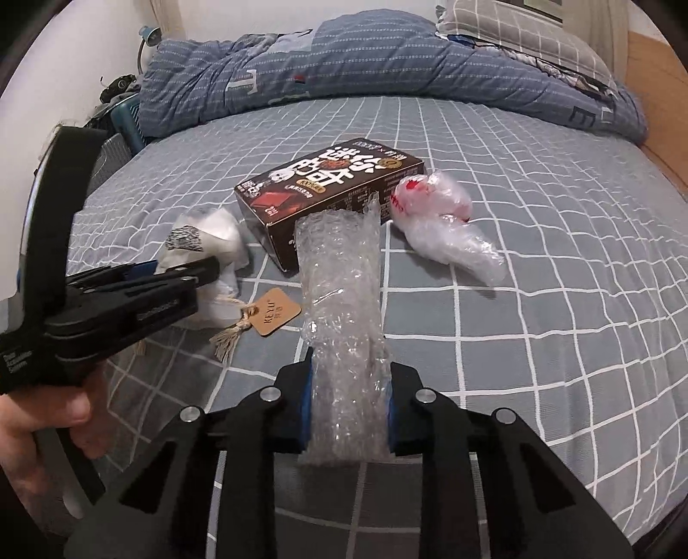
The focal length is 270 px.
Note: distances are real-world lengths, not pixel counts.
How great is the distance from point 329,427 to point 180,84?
1.050 metres

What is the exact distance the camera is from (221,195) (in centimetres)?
30.2

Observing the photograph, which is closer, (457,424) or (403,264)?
(457,424)

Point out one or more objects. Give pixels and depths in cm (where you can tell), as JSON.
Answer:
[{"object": "rumpled blue quilt", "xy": [387, 73], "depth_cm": 55.6}, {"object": "crumpled clear plastic bag", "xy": [443, 228]}, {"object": "dark brown chocolate cookie box", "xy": [327, 194], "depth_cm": 18.0}]

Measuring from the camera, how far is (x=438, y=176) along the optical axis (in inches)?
6.69

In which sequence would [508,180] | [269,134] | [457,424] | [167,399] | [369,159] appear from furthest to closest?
1. [269,134]
2. [508,180]
3. [369,159]
4. [167,399]
5. [457,424]

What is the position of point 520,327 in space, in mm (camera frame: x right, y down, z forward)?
(113, 31, 149)

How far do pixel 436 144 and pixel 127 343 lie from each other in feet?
1.415

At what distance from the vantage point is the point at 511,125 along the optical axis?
0.451 metres

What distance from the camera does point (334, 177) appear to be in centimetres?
19.6

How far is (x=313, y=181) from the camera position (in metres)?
0.195

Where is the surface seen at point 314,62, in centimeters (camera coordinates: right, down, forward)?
(-9.9, -61.1, 55.0)

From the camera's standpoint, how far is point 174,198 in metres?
0.324

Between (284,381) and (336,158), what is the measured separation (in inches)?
7.87

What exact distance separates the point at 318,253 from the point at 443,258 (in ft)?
0.285

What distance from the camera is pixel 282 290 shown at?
0.191 meters

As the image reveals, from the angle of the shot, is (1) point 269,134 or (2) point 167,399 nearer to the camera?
(2) point 167,399

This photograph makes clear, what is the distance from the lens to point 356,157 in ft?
0.720
